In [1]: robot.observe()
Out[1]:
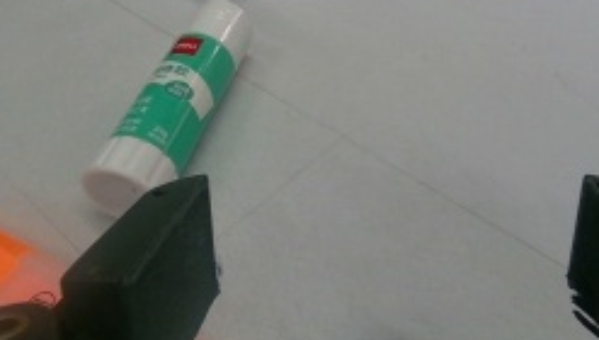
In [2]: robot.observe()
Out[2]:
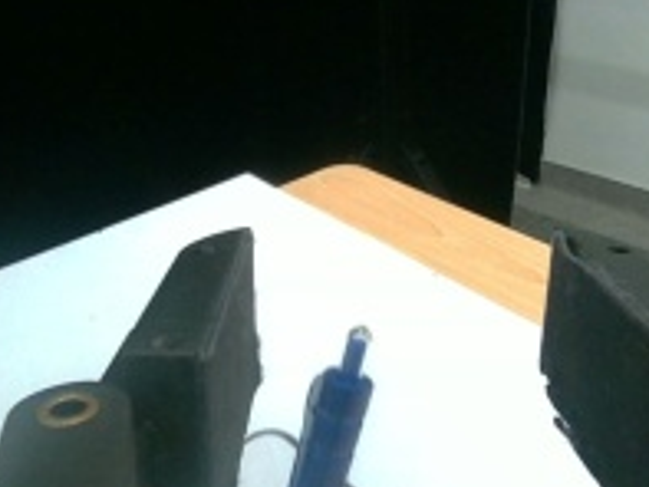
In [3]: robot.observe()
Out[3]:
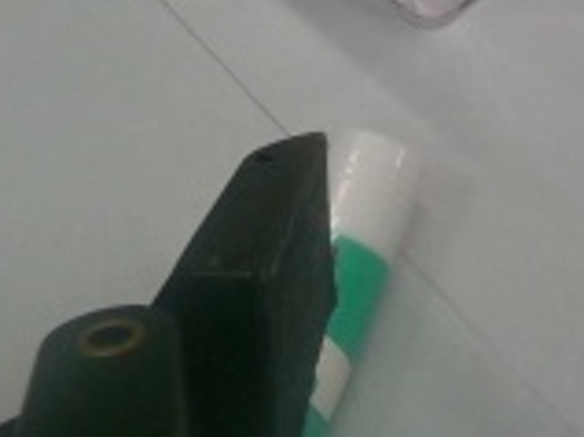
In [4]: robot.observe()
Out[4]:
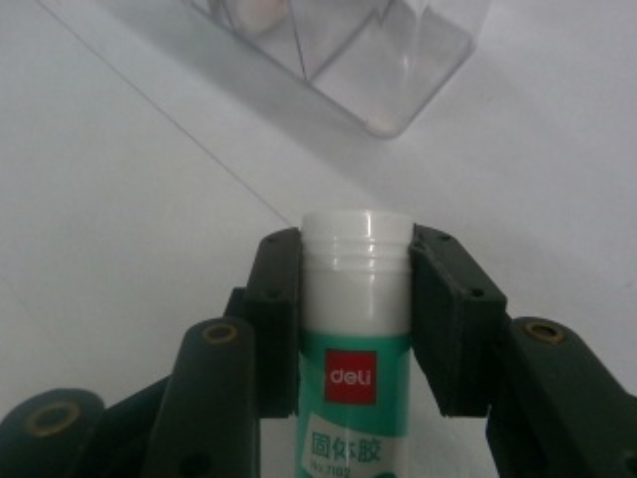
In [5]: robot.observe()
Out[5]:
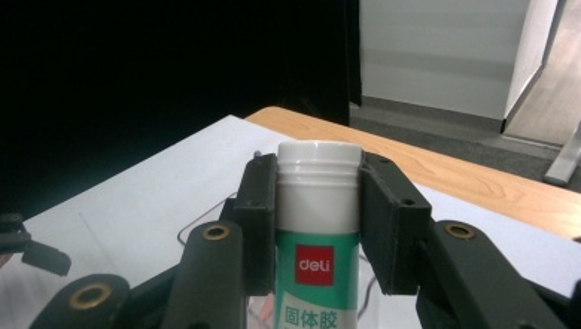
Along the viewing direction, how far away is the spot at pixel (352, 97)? 1.935 metres.
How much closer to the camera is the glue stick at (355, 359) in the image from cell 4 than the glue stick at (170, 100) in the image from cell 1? 0.104 metres.
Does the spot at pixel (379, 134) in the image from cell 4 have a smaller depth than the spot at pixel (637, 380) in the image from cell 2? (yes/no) No.
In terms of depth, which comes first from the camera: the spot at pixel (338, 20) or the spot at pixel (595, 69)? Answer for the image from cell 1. The spot at pixel (595, 69).
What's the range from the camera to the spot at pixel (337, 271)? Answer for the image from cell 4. 0.080 metres.
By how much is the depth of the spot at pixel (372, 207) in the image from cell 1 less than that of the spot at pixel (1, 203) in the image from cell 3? 0.048 metres.
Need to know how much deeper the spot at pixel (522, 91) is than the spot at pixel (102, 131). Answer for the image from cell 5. 0.746 metres.
